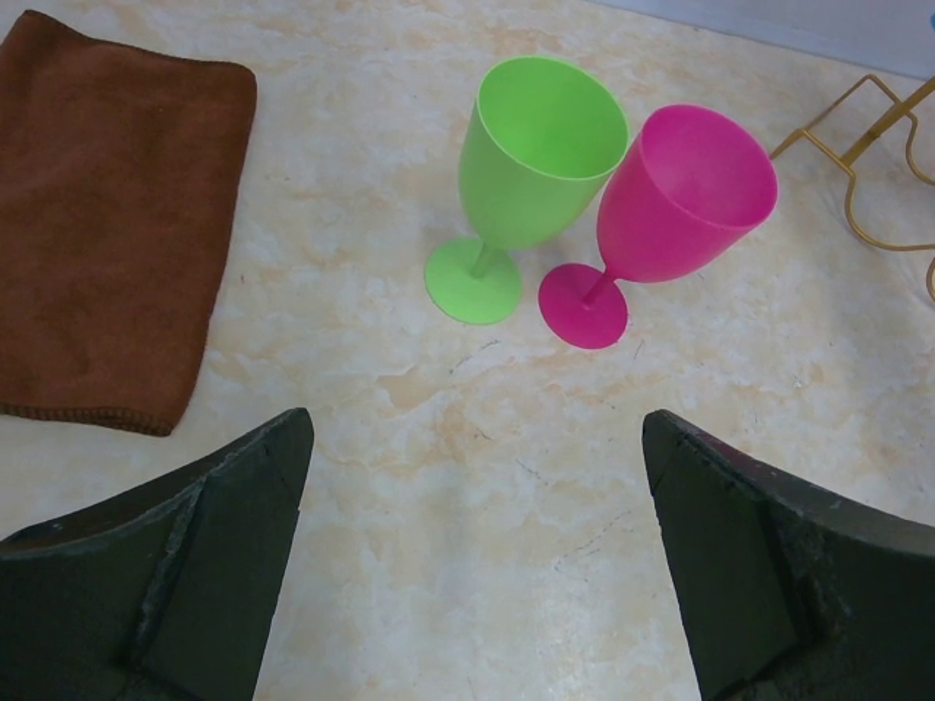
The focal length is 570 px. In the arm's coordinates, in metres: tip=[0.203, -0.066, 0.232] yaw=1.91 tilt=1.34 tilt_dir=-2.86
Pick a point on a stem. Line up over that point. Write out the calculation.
Stem: pixel (485, 259)
Spot straight below the gripper: (390, 542)
Gap right in the image: about 0.049 m
Gap up in the image: about 0.189 m
Image right, in the arm's axes = (cos(yaw), sin(yaw)) = (cos(1.91), sin(1.91)) = (-0.333, 0.943)
Image up, in the arm's axes = (-sin(yaw), cos(yaw)) = (-0.943, -0.333)
Move = gap right * image right + gap up * image up = 0.049 * (-0.333, 0.943) + 0.189 * (-0.943, -0.333) = (-0.195, -0.017) m
New position = tip + move = (0.203, -0.066) + (-0.195, -0.017) = (0.008, -0.083) m
Distance to move = sqrt((-0.195)^2 + (-0.017)^2) = 0.196 m
Lined up before moving (within 0.02 m)? 0.196 >= 0.02, so no
